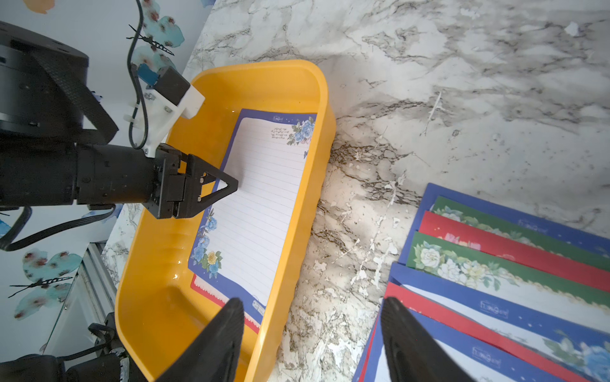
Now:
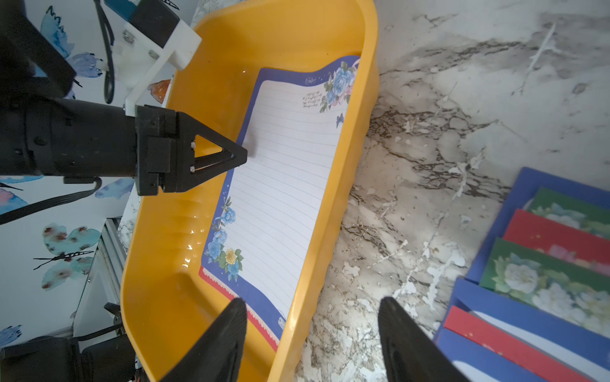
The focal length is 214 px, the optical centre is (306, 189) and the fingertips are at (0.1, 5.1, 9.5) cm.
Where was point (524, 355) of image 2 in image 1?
[434, 310]
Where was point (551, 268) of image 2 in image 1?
[446, 249]
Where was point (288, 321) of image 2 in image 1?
[267, 308]
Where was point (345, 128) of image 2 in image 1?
[307, 160]
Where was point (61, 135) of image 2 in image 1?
[101, 174]
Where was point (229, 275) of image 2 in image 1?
[210, 273]
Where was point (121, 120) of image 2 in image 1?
[144, 161]
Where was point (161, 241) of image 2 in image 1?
[155, 256]
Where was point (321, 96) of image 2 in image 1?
[288, 133]
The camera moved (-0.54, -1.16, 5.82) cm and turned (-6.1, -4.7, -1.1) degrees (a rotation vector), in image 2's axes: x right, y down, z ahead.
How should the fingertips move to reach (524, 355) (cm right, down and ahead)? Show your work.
In image 1: (434, 310)
Lens distortion: small
Without the rotation = (434, 310) rotated by (6.1, 4.7, 1.1) degrees = (449, 289)
Disparity in x = 449 - 524 = -75 px
Pixels from centre = 449 - 306 = 143 px
Depth = (focal length * move right - pixels from centre * move ahead) / disparity = (214 * (-0.54) - 143 * 5.82) / (-75) = (-115.56 - 832.26) / (-75) = -947.82 / (-75) = 12.6 cm
Right of the camera ~ 12.9 cm
Down from the camera ~ 9.1 cm
From the fingertips = (right, down, depth) - fingertips = (12.9, 9.1, 12.6) - (0.1, 5.1, 9.5) = (12.8, 4.0, 3.1) cm
Is that point where the fingertips would close? no
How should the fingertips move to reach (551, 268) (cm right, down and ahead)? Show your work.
In image 1: (446, 249)
Lens distortion: small
Without the rotation = (446, 249) rotated by (6.1, 4.7, 1.1) degrees = (467, 231)
Disparity in x = 467 - 551 = -84 px
Pixels from centre = 467 - 306 = 161 px
Depth = (focal length * move right - pixels from centre * move ahead) / disparity = (214 * (-0.54) - 161 * 5.82) / (-84) = (-115.56 - 937.02) / (-84) = -1052.58 / (-84) = 12.5 cm
Right of the camera ~ 14.4 cm
Down from the camera ~ 4.3 cm
From the fingertips = (right, down, depth) - fingertips = (14.4, 4.3, 12.5) - (0.1, 5.1, 9.5) = (14.3, -0.8, 3.0) cm
Is that point where the fingertips would close? no
